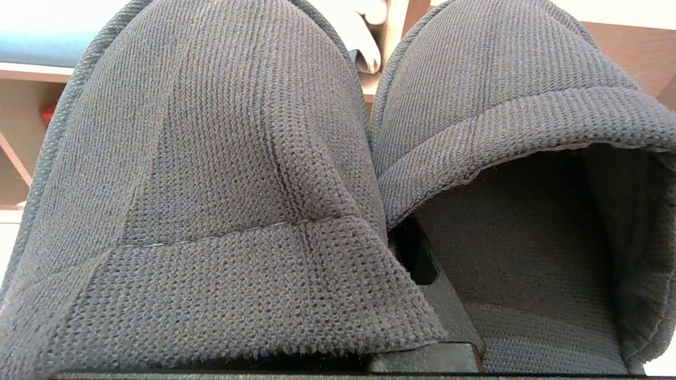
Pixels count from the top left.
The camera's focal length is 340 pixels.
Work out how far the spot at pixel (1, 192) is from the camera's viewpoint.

832 mm

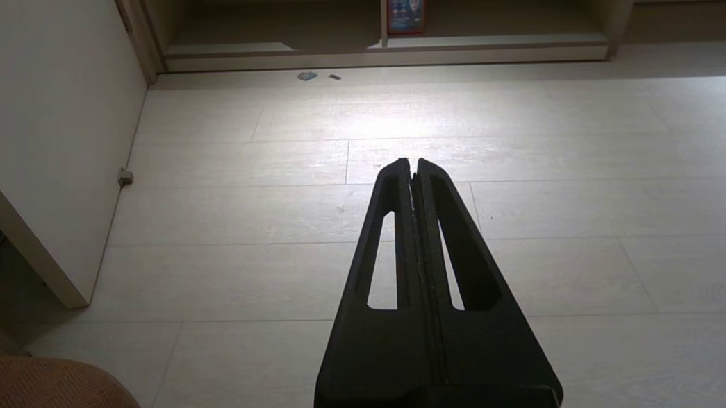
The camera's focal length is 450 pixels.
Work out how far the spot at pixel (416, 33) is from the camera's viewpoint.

1610 mm

